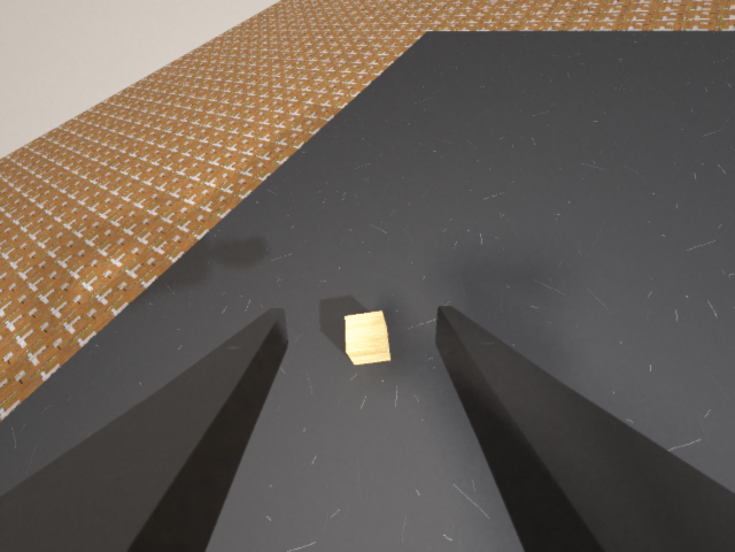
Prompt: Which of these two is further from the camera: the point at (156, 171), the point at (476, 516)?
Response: The point at (156, 171)

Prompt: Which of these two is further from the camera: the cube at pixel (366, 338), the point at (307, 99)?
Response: The point at (307, 99)

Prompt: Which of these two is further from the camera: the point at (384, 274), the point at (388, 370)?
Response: The point at (384, 274)

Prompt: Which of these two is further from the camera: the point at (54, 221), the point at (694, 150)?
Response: The point at (54, 221)

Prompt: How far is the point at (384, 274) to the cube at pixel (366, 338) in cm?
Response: 10.1 cm

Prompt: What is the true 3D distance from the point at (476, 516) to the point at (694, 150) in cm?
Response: 49.5 cm

